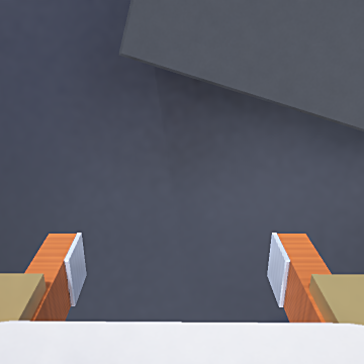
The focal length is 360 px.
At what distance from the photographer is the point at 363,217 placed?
223 millimetres

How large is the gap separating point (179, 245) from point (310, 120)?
0.108 meters

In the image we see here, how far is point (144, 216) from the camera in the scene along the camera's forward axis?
22.6 centimetres

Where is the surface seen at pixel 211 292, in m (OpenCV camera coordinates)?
(0.020, 0.075, 0.247)

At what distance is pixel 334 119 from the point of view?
10.7 centimetres

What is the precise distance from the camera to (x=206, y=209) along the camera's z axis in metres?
0.223

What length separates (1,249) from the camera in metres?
0.237

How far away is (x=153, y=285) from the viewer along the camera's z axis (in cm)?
24.6

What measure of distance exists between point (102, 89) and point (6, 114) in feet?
0.191

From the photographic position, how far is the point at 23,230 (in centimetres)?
23.1

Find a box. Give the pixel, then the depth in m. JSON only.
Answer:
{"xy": [337, 62], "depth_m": 0.100}

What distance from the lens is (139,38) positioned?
9.9 cm

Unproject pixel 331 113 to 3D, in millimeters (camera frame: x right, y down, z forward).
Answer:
(43, -20, 106)
